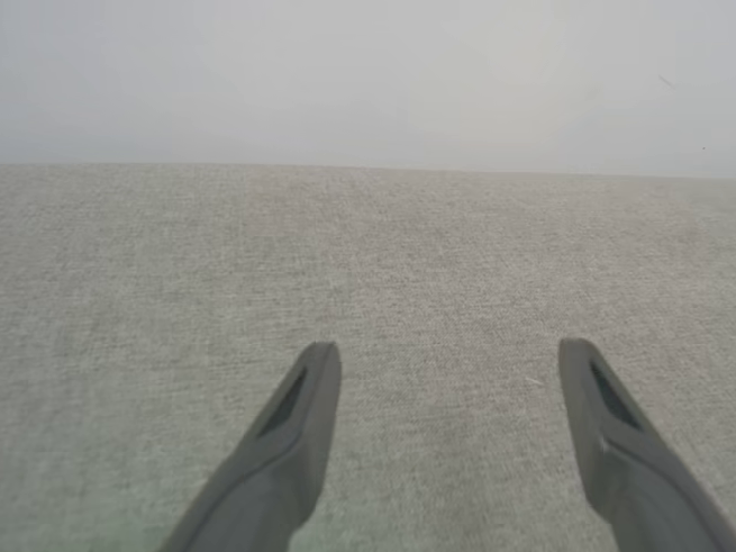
Next: point (x=715, y=17) or point (x=712, y=434), which is closer to the camera? Tell me briefly.
Answer: Point (x=712, y=434), I think.
what depth is the pale wall located at (x=303, y=11) at
Tell me briefly.
Answer: Its depth is about 0.417 m.
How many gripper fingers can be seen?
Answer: Two gripper fingers can be seen.
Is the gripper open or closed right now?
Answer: The gripper is open.
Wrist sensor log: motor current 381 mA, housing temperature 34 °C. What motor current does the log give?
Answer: 381 mA
From this vantage point, how far off is point (x=343, y=522)? Tell me briefly.
Answer: Somewhere near 0.143 m.
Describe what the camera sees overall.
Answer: A grey, woven-looking surface fills most of the view, with a plain pale area above it. Two grey gripper fingers reach in from the bottom, and there is nothing between them except the surface and a tiny light speck.
